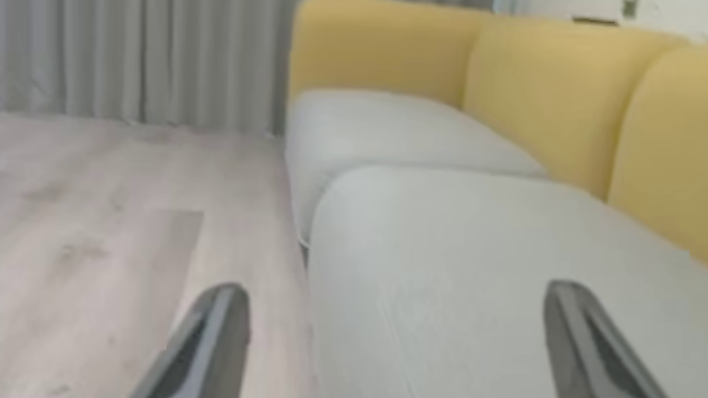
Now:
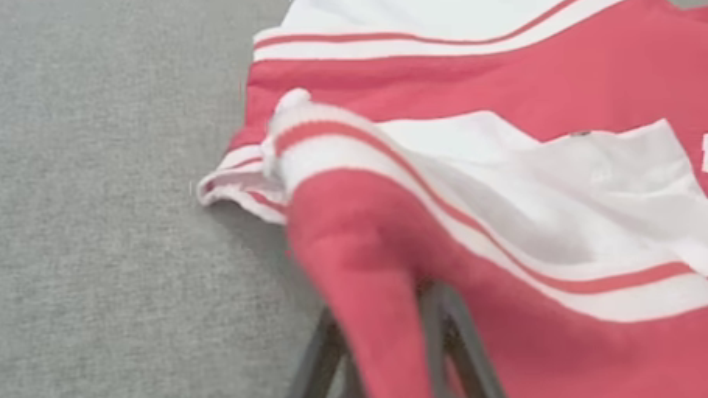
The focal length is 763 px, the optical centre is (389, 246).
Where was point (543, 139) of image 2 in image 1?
out of view
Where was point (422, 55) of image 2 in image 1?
out of view
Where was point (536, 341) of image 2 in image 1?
out of view
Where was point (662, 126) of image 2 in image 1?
out of view
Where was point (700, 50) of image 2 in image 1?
out of view
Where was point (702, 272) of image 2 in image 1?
out of view
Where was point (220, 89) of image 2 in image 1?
out of view
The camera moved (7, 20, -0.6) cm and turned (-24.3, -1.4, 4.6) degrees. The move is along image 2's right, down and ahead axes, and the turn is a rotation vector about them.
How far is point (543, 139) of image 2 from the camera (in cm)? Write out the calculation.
Match in image 1: out of view, so can't triangulate
Depth by eye ≈ 23.8 cm
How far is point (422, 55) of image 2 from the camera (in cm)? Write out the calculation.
Match in image 1: out of view, so can't triangulate
Depth by eye ≈ 26.9 cm
